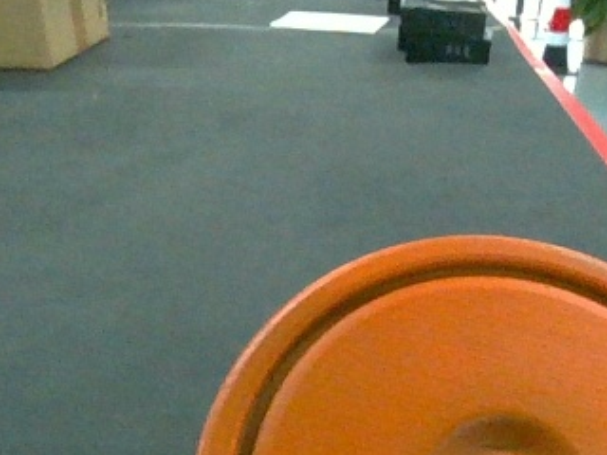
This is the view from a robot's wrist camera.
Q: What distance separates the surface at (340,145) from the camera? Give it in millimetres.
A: 924 millimetres
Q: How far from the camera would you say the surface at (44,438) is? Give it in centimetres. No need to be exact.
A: 45 centimetres
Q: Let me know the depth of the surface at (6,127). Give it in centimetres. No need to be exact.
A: 98 centimetres
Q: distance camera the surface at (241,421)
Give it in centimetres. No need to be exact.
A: 7 centimetres
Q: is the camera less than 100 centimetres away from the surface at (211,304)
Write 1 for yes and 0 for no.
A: 1
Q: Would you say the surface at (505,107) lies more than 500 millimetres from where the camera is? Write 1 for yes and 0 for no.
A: 1
